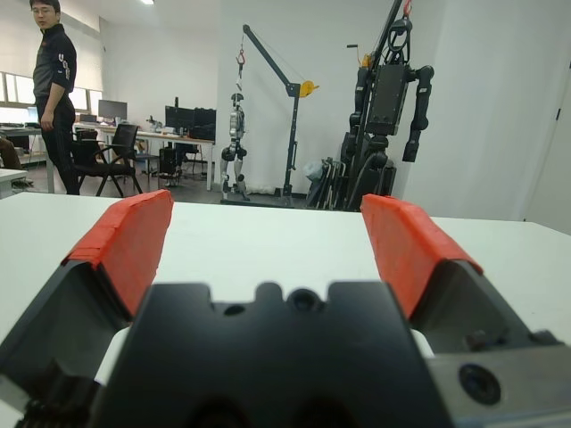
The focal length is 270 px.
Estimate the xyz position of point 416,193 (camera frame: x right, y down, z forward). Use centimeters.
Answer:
(136.6, -29.1, 248.3)

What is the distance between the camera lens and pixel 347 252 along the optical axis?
46.5 cm

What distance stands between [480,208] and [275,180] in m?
2.041

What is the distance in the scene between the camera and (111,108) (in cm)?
396.1

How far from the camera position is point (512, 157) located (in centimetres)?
229.6

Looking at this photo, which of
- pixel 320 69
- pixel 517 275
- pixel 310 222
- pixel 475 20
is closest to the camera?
pixel 517 275

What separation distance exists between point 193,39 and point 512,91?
3.890 m

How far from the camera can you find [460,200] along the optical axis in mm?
2451

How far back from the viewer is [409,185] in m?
2.465

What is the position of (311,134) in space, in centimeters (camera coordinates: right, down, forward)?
(48.6, -101.5, 301.7)

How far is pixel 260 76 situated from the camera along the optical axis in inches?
112.84

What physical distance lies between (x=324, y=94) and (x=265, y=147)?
0.843 metres

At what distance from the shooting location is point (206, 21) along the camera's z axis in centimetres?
379.2

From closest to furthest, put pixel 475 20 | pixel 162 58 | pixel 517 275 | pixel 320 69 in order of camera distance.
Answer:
pixel 517 275, pixel 475 20, pixel 320 69, pixel 162 58

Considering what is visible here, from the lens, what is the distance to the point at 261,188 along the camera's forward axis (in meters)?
3.221

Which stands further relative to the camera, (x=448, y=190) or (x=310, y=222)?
(x=448, y=190)

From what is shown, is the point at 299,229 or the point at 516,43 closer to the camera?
the point at 299,229

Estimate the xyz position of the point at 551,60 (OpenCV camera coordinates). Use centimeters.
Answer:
(229.5, -133.2, 204.0)

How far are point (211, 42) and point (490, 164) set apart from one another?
3.814m

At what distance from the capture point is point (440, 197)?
96.99 inches

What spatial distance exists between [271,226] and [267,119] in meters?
2.704

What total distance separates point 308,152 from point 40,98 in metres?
2.404
